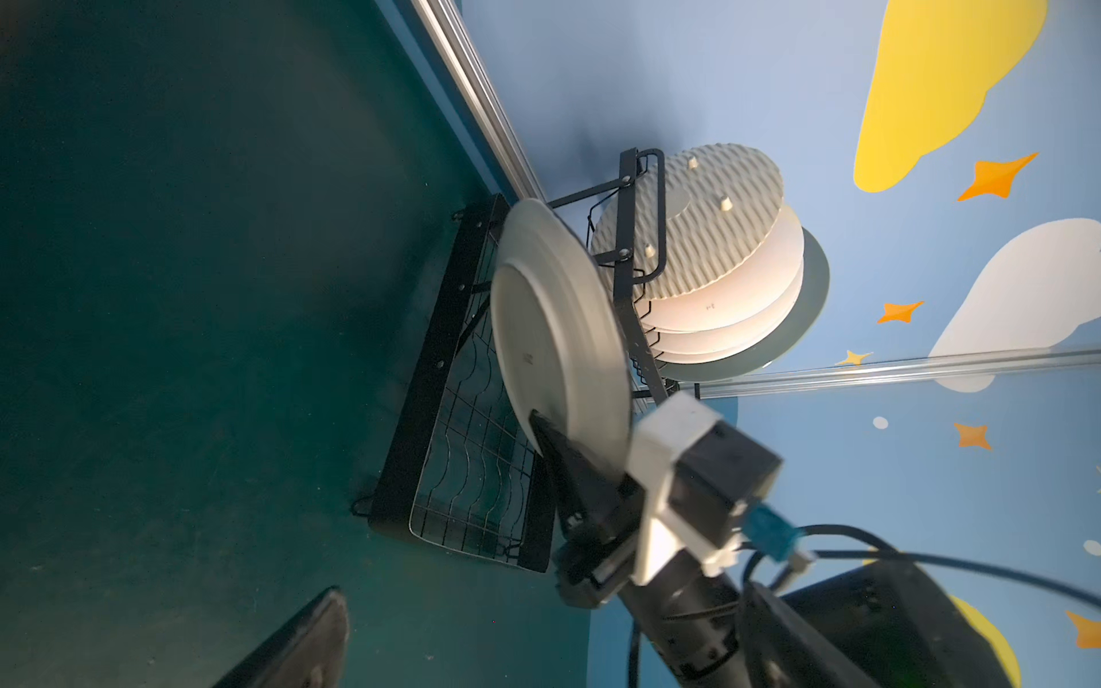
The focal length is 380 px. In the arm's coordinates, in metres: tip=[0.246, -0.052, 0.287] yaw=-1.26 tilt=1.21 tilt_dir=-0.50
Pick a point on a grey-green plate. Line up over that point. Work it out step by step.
Grey-green plate: pixel (751, 359)
Where the gripper would land: (105, 537)
Offset right in the image ≈ 0.330 m
Offset up in the image ≈ 0.134 m
Image right, in the arm's axes = (cos(yaw), sin(yaw)) = (cos(-1.26), sin(-1.26)) = (0.306, -0.952)
Image up, in the arm's axes = (-sin(yaw), cos(yaw)) = (0.952, 0.306)
Move = offset right · image right + offset up · image up = 0.330 · (0.306, -0.952) + 0.134 · (0.952, 0.306) = (0.229, -0.273) m
New position = tip + move = (0.246, -0.052) + (0.229, -0.273) = (0.475, -0.325) m
Length of the move = √(0.229² + (-0.273)²) = 0.356 m
Lined up before the move (within 0.02 m)? 0.356 ≥ 0.02, so no
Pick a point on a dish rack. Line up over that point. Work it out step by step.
Dish rack: pixel (464, 491)
Where the gripper would land: (105, 537)
Offset right in the image ≈ 0.318 m
Offset up in the image ≈ 0.015 m
Image right, in the arm's axes = (cos(yaw), sin(yaw)) = (cos(-1.26), sin(-1.26)) = (0.306, -0.952)
Image up, in the arm's axes = (-sin(yaw), cos(yaw)) = (0.952, 0.306)
Move = offset right · image right + offset up · image up = 0.318 · (0.306, -0.952) + 0.015 · (0.952, 0.306) = (0.112, -0.298) m
New position = tip + move = (0.246, -0.052) + (0.112, -0.298) = (0.358, -0.350) m
Length of the move = √(0.112² + (-0.298)²) = 0.318 m
Lined up before the move (within 0.02 m)? 0.318 ≥ 0.02, so no
